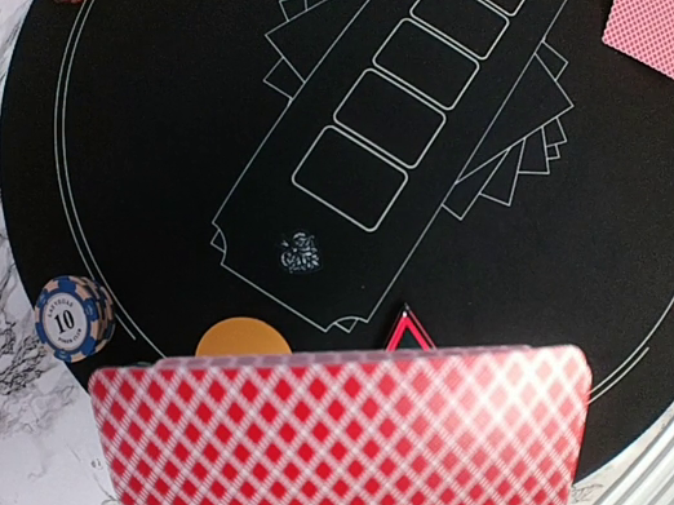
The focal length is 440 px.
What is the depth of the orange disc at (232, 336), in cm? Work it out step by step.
Physical span ≈ 3.8 cm
Opposite edges: (203, 336), (282, 336)
Apparent span = 282 - 203 = 79 px
Depth = focal length * physical span / apparent span = 440 * 3.8 / 79 = 21.2 cm
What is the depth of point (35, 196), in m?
0.192
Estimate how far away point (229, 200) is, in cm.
19.6
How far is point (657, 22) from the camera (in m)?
0.191
